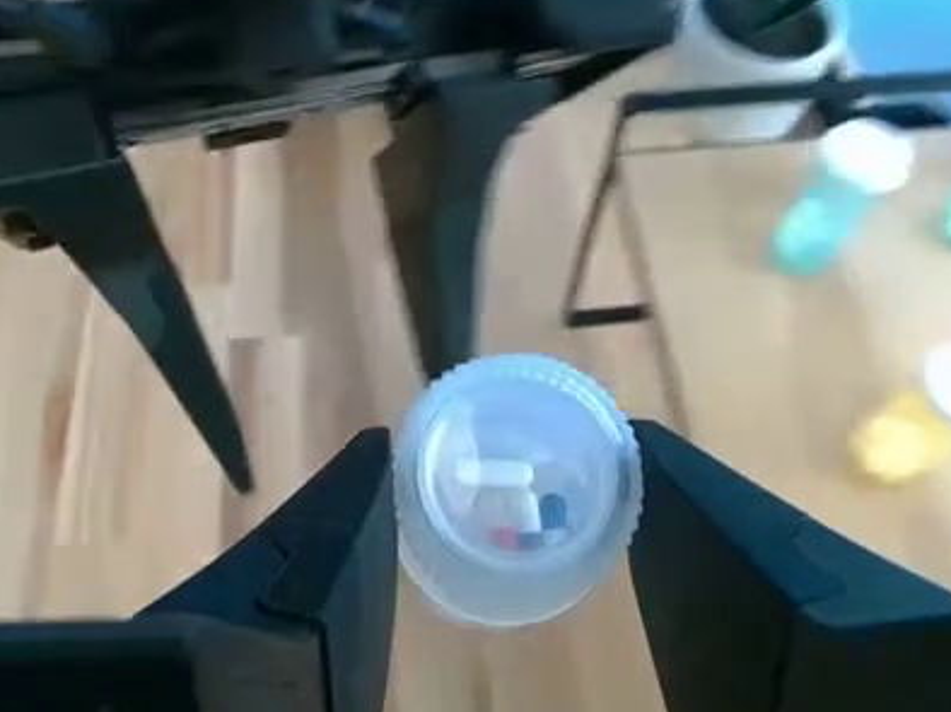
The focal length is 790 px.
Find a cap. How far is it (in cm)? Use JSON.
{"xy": [515, 445], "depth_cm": 10.3}
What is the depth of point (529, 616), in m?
0.101
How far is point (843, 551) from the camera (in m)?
0.069
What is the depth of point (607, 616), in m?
0.387
